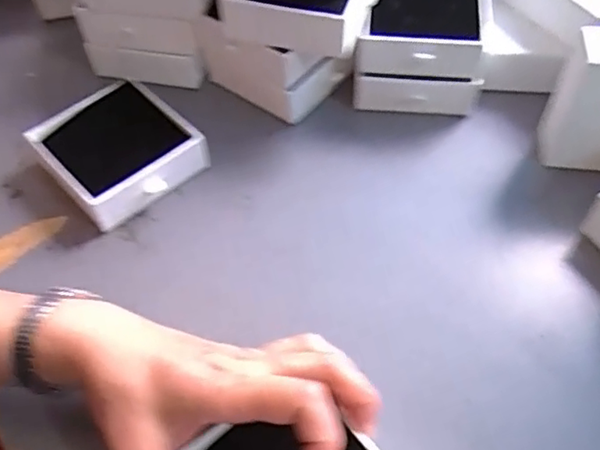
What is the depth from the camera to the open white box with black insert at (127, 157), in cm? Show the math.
Opposite edges: (63, 189), (176, 113)
Real size parallel to the image plane ≈ 9.5 cm
Size in pixels = √((176 - 63)² + (189 - 113)²) = 136 px
Focal length ≈ 590 px
Distance from the camera = focal length · real size / size in pixels = 590 · 9.5 / 136 = 41.2 cm
